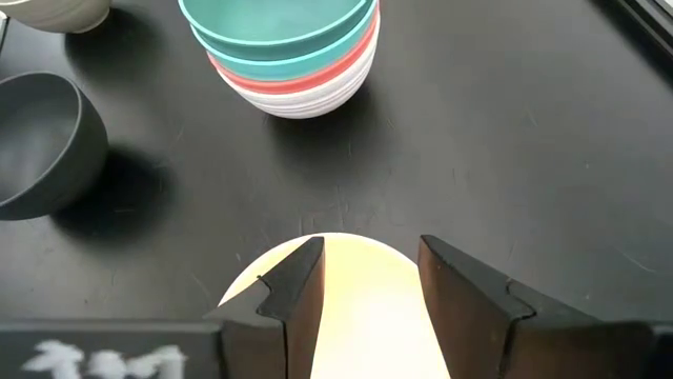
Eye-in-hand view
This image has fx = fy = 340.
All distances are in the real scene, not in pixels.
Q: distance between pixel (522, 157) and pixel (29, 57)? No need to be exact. 64 cm
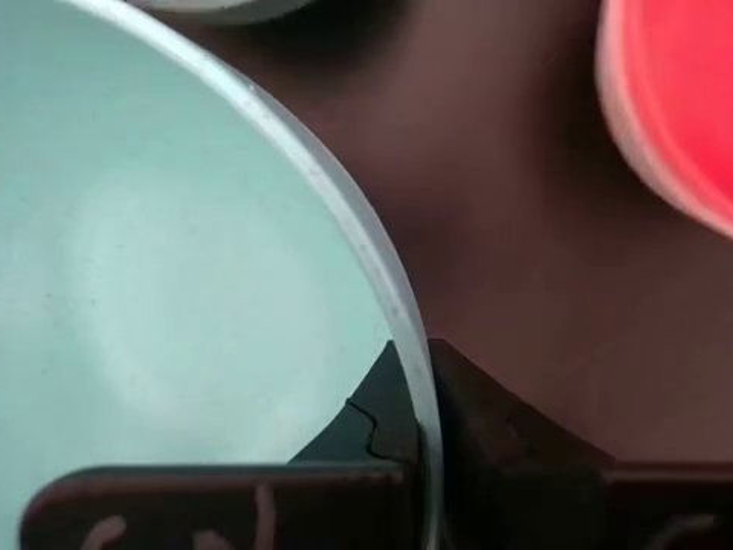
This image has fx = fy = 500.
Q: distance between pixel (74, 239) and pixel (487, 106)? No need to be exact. 18 cm
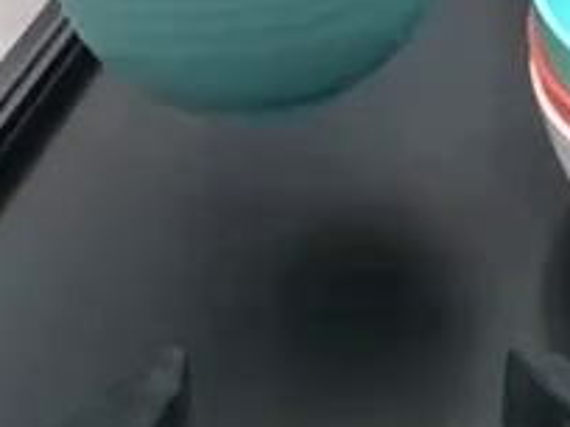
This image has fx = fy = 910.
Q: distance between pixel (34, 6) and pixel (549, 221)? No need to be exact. 219 cm
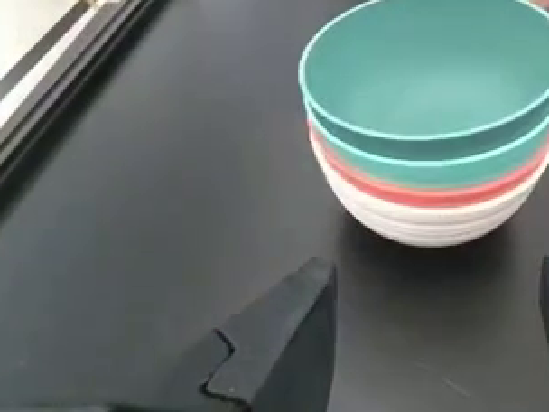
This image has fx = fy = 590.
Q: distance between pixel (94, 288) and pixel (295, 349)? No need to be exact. 35 cm
